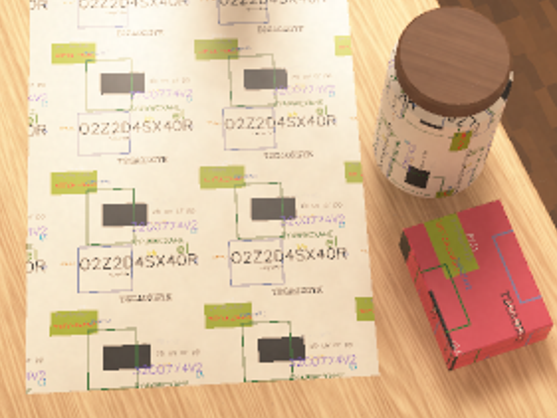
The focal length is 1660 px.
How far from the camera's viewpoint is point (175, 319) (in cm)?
101.9

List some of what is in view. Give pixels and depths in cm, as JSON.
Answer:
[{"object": "box", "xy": [474, 284], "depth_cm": 100.5}, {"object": "jar", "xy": [443, 102], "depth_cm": 94.1}]

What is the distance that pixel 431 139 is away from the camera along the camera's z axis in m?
0.976

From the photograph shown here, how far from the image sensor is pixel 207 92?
42.56 inches

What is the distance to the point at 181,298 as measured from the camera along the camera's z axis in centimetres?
102.5

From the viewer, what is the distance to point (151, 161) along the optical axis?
106.0cm

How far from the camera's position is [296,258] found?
1037mm

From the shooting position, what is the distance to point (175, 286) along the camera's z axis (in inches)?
40.45

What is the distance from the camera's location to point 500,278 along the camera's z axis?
1007 millimetres
